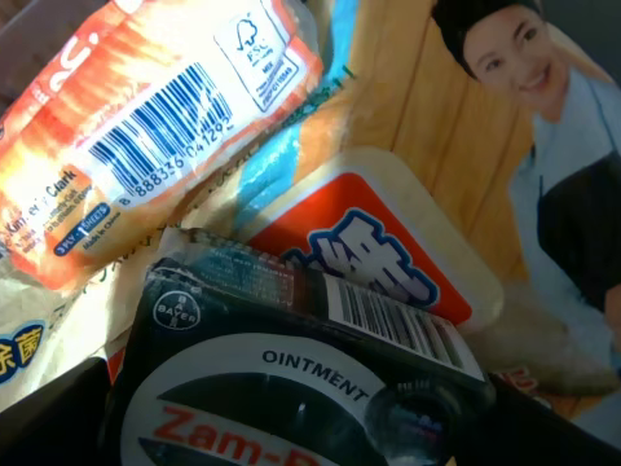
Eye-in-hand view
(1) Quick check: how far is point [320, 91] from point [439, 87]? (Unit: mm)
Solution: 23mm.
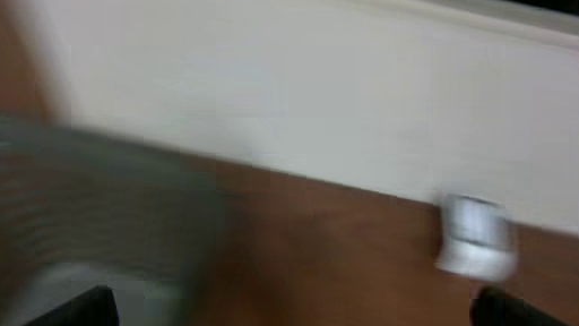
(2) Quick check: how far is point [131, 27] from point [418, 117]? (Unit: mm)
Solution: 479mm.
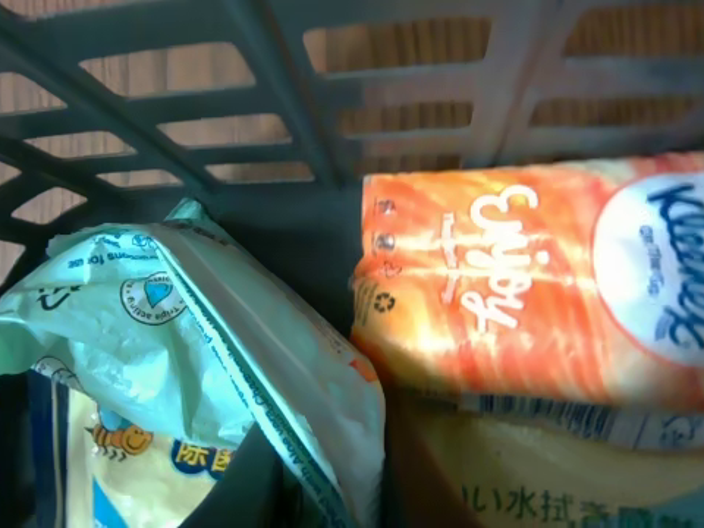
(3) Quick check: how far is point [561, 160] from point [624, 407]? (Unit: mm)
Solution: 46mm.
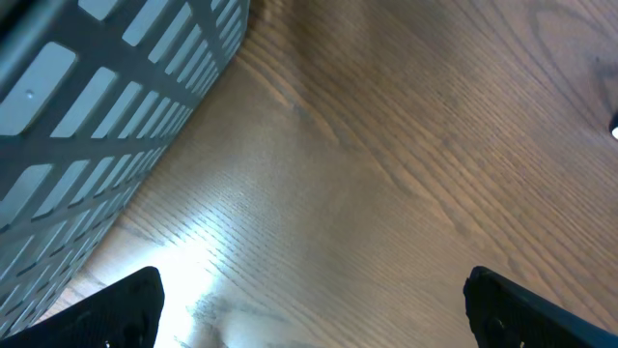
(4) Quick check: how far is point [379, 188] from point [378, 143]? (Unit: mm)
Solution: 48mm.
